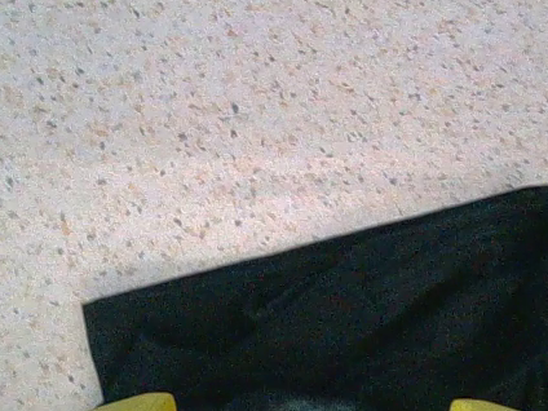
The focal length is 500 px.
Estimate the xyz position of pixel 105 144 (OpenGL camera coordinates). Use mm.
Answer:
(-72, 26, -221)

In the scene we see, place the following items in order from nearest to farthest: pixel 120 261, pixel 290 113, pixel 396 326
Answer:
pixel 396 326 < pixel 120 261 < pixel 290 113

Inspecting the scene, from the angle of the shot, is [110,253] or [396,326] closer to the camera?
[396,326]

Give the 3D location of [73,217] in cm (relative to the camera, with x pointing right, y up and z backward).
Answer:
(-8.3, -0.5, -21.4)

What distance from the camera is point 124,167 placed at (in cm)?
22.0

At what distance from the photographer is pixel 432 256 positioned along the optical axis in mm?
201

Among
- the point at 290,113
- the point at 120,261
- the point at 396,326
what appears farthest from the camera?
the point at 290,113

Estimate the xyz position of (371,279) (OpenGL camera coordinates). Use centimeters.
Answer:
(3.8, -2.9, -19.3)

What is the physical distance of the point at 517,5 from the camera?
258mm

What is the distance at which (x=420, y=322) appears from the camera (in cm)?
19.3

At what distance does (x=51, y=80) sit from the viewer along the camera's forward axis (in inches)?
8.81

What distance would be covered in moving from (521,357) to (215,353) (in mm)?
119

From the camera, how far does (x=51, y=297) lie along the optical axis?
0.679 feet

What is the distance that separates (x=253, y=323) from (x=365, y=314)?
43mm

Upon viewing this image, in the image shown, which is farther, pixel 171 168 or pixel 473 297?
pixel 171 168

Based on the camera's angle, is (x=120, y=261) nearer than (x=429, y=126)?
Yes

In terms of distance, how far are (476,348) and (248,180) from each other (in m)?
0.119

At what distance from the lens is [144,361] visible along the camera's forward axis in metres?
0.191

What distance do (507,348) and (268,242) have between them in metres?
0.108

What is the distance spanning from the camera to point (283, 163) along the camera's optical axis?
228mm

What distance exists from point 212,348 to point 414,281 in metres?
0.084

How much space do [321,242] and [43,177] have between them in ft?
0.394

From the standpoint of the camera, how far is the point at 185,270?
0.215 m
